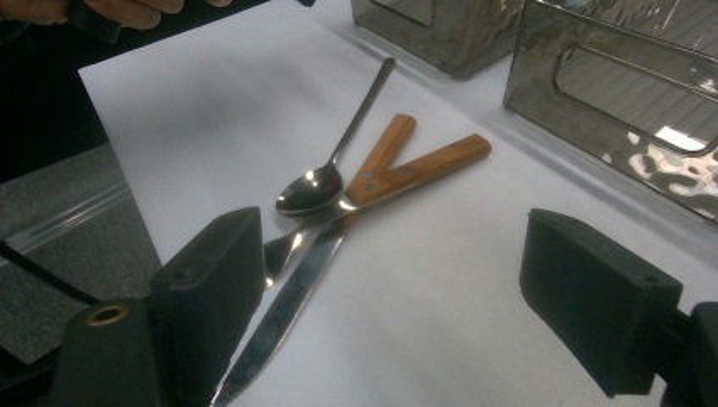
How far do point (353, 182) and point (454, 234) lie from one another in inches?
2.59

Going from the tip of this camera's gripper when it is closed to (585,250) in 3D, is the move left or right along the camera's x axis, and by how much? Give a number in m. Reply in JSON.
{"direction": "right", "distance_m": 0.039}

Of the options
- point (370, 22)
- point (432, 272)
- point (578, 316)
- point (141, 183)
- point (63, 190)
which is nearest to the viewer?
point (578, 316)

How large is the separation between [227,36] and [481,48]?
25.1 cm

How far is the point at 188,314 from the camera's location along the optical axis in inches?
2.48

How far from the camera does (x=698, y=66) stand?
15.8 cm

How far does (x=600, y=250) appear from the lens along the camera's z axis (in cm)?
7.6

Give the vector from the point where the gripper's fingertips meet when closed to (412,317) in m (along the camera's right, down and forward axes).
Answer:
(0.017, 0.048, 0.063)

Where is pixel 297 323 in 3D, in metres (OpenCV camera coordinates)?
(-0.030, 0.058, 0.179)

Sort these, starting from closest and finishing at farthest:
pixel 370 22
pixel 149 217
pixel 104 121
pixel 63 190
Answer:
1. pixel 149 217
2. pixel 104 121
3. pixel 370 22
4. pixel 63 190

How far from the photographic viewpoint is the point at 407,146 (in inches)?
9.79

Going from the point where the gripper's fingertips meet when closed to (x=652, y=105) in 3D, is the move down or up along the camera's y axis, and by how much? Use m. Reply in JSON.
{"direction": "up", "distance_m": 0.055}

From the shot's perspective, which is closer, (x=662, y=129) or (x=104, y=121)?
(x=662, y=129)

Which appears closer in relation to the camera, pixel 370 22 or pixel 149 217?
pixel 149 217

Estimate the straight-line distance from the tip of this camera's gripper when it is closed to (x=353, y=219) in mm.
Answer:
98

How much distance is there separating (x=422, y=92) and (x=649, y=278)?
24.1cm

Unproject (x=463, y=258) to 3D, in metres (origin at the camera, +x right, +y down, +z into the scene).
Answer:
(0.055, 0.029, 0.193)

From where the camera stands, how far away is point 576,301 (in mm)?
81

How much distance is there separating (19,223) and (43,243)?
0.478 ft

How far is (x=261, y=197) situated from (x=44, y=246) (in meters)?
1.216

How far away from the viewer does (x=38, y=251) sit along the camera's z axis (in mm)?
1068

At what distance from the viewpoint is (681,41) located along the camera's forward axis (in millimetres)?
290

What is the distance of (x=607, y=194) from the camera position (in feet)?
0.688

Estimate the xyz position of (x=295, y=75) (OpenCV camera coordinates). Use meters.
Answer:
(-0.054, -0.110, 0.317)

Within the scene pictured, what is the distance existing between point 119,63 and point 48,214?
1107 millimetres

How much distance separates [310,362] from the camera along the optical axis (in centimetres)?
16.7

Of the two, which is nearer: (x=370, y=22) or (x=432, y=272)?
(x=432, y=272)
